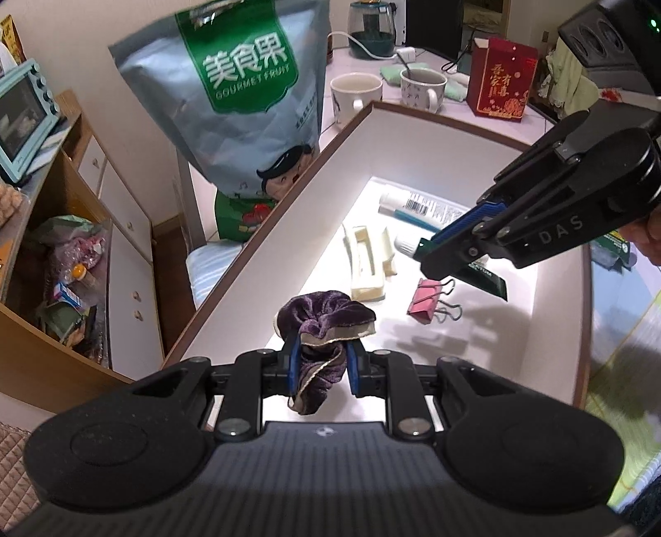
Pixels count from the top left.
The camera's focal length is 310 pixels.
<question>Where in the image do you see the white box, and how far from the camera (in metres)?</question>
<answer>(x=289, y=231), 0.251 m</answer>
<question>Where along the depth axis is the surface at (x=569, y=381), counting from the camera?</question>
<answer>~0.141 m</answer>
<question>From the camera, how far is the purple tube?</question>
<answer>I can't spot any purple tube.</answer>
